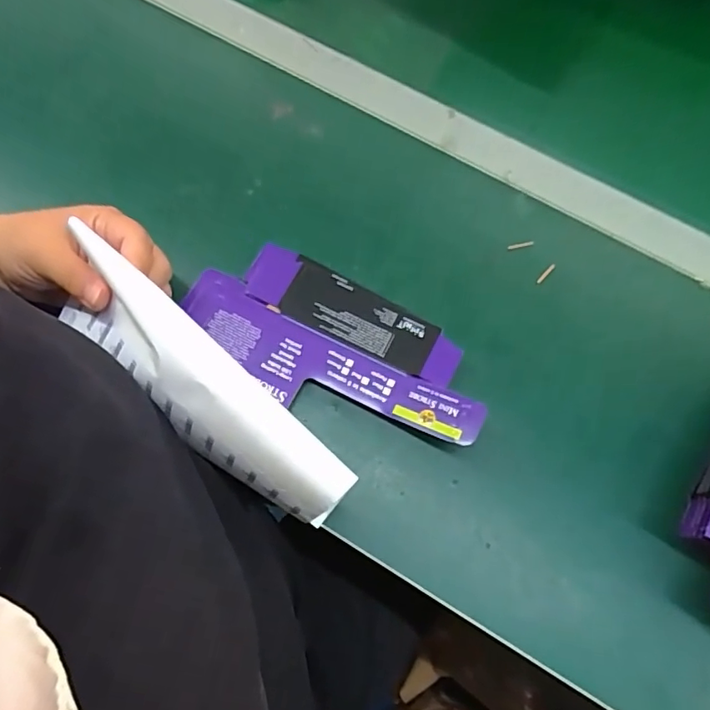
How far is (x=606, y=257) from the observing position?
0.422 m

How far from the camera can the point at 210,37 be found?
0.478m

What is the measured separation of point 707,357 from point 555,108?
0.341 meters

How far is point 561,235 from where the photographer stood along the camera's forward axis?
42.7 centimetres

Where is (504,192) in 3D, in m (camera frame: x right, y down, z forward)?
(0.116, -0.127, 0.439)

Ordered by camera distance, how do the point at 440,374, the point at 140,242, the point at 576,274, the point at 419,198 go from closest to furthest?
the point at 140,242, the point at 440,374, the point at 576,274, the point at 419,198

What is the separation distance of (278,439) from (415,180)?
0.918ft

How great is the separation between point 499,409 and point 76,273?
289mm

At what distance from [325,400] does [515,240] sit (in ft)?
0.625

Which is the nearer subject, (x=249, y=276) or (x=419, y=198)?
(x=249, y=276)

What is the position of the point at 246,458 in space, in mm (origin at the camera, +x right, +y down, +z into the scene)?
(-60, 57, 294)

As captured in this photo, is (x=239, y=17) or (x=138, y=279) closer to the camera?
(x=138, y=279)

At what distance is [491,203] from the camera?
17.18 inches

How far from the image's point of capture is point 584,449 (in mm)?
377

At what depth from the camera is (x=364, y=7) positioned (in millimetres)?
501

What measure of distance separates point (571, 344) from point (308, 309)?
191 mm

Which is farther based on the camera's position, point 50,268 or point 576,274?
point 576,274

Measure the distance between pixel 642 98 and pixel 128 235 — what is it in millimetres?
550

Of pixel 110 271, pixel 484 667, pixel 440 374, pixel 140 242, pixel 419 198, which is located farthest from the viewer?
pixel 484 667

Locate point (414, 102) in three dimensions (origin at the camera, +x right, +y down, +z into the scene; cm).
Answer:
(4.8, -20.8, 46.1)

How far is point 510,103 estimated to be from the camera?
23.34 inches

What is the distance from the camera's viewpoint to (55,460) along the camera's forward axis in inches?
8.17

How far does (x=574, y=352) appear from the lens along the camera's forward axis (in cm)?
39.8
